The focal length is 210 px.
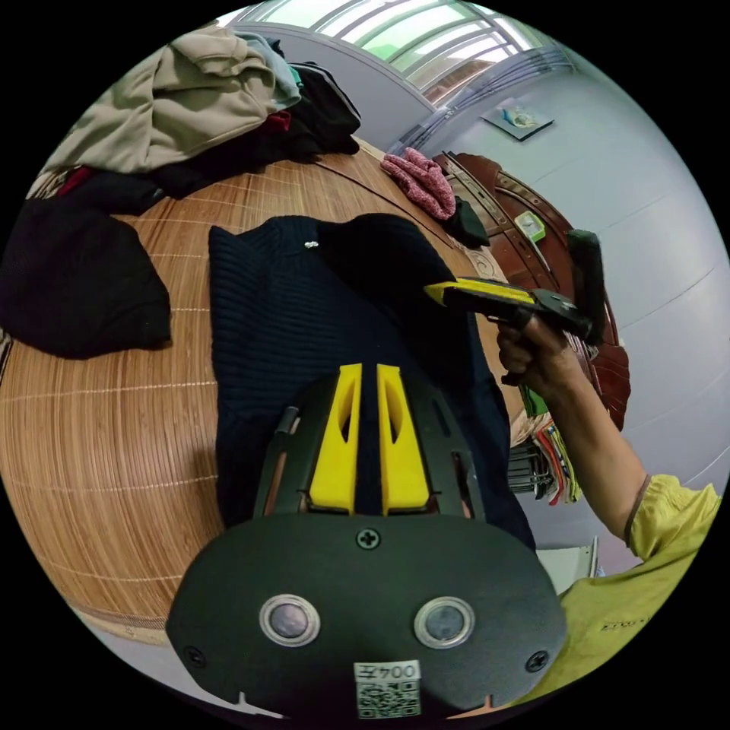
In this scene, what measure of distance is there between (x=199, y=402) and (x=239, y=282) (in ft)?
0.307

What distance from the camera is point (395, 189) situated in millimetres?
612

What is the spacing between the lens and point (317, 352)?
0.174 metres

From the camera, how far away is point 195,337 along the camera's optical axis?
131 mm

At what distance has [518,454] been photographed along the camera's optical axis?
73.9 centimetres

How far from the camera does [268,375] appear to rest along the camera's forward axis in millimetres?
145

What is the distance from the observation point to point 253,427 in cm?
12.7

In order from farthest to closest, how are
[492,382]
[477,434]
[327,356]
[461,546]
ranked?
[492,382]
[477,434]
[327,356]
[461,546]

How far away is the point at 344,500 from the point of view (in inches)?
2.39

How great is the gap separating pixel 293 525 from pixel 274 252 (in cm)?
23.5

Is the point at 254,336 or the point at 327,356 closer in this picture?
the point at 254,336

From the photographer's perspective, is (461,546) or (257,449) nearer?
(461,546)

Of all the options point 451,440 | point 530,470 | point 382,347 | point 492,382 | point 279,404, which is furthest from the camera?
point 530,470

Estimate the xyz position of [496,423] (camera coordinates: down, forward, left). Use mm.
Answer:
(97, 358, -245)

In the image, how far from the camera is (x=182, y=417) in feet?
0.358

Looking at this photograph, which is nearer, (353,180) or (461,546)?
(461,546)

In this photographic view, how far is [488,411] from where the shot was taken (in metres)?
0.355

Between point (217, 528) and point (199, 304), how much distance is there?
16.8cm

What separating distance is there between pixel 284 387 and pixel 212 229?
5.87 inches

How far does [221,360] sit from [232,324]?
0.027 m

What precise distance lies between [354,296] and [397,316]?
0.182 ft

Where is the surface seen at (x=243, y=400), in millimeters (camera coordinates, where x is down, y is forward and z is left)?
(18, 127, 81)

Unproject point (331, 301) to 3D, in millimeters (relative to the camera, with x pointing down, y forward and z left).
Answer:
(-72, 209, 36)
